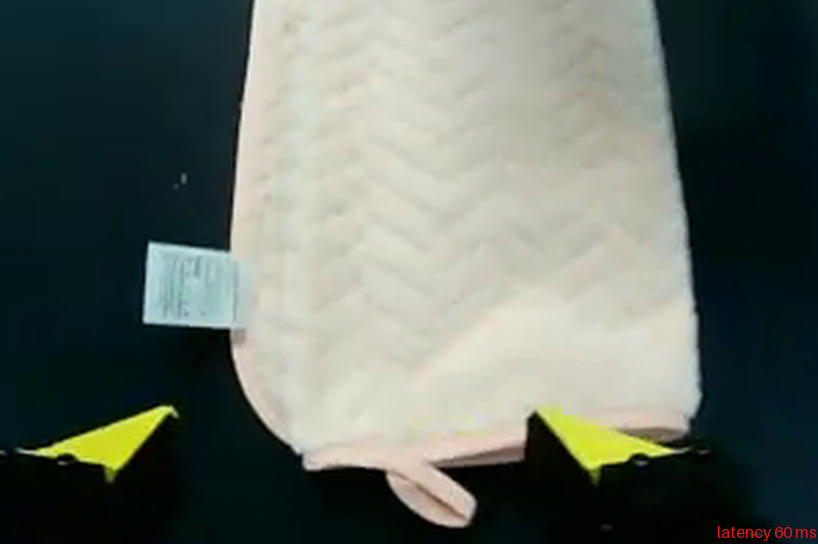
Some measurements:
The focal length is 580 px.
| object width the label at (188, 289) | 3.7cm. |
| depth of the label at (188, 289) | 21.9cm. |
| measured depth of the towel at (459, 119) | 24.3cm. |
